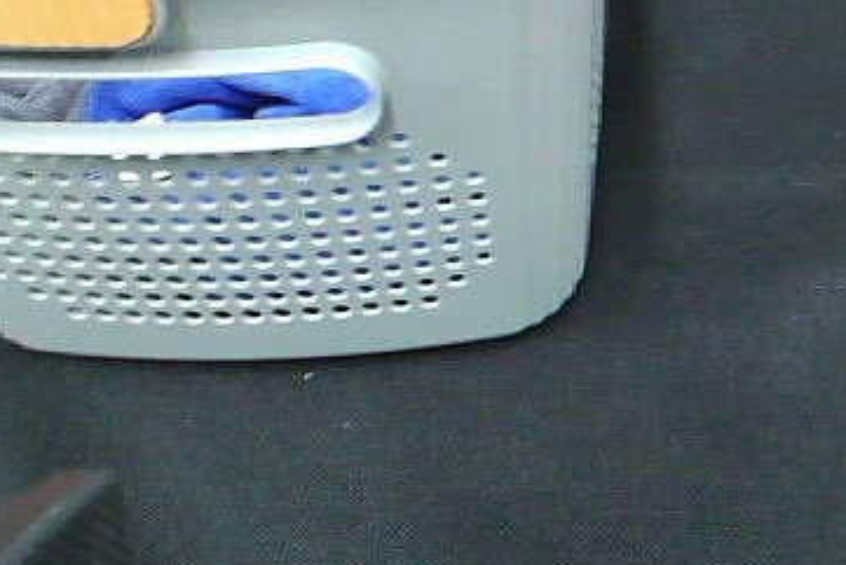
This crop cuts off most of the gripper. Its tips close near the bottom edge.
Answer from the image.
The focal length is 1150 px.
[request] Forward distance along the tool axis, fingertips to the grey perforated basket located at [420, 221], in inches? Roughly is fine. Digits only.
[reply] 10
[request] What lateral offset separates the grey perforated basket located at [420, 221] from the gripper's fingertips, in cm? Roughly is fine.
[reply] 4 to the left
